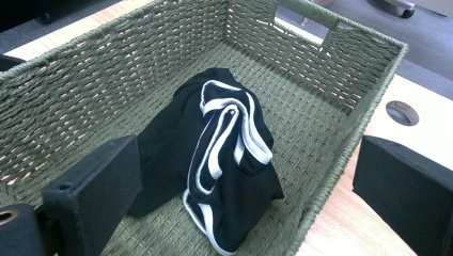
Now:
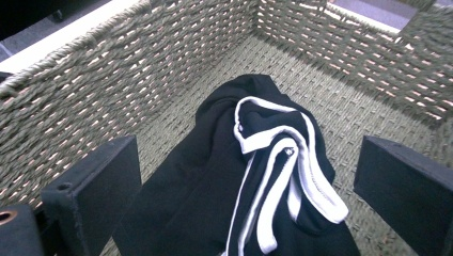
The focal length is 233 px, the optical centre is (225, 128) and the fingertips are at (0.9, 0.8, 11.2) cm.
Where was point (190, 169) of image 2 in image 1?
[166, 130]
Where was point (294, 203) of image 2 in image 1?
[238, 153]
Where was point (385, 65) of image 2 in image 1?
[316, 68]
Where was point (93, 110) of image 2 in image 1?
[96, 85]
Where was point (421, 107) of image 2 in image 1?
[341, 99]
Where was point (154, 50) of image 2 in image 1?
[143, 45]
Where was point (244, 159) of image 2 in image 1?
[204, 121]
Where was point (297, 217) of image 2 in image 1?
[240, 162]
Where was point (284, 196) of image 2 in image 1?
[230, 145]
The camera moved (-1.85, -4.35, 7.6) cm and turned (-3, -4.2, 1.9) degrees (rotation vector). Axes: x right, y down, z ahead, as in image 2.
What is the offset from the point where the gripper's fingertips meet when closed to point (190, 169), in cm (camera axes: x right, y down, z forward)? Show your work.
In image 1: (166, 130)
Lens distortion: small
With the camera's turn undone = (166, 130) rotated by (3, 4.2, -1.9) degrees = (184, 120)
Shift in y = 120 - 169 = -49 px
Pixels from centre = 120 - 128 = -8 px
Depth = (focal length * move down - pixels from centre * move ahead) / shift = (233 * (-4.35) - (-8) * 7.6) / (-49) = (-1013.55 - (-60.8)) / (-49) = -952.75 / (-49) = 19.4 cm
Right of the camera = (x - centre x) * depth / focal length = (190 - 225) * 19.4 / 233 = -2.9 cm
Down from the camera = (y - centre y) * depth / focal length = (169 - 128) * 19.4 / 233 = 3.4 cm
Offset = (right, down, depth) - fingertips = (-2.9, 3.4, 19.4) - (0.9, 0.8, 11.2) = (-3.8, 2.6, 8.2) cm
Would the fingertips close on that exact spot? no
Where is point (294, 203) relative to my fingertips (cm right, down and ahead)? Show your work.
In image 1: (238, 153)
Lens distortion: small
With the camera's turn undone = (238, 153) rotated by (3, 4.2, -1.9) degrees = (256, 140)
Shift in y = 140 - 203 = -63 px
Pixels from centre = 140 - 128 = 12 px
Depth = (focal length * move down - pixels from centre * move ahead) / shift = (233 * (-4.35) - 12 * 7.6) / (-63) = (-1013.55 - 91.2) / (-63) = -1104.75 / (-63) = 17.5 cm
Right of the camera = (x - centre x) * depth / focal length = (294 - 225) * 17.5 / 233 = 5.2 cm
Down from the camera = (y - centre y) * depth / focal length = (203 - 128) * 17.5 / 233 = 5.6 cm
Offset = (right, down, depth) - fingertips = (5.2, 5.6, 17.5) - (0.9, 0.8, 11.2) = (4.3, 4.8, 6.3) cm
Would the fingertips close on that exact spot? no
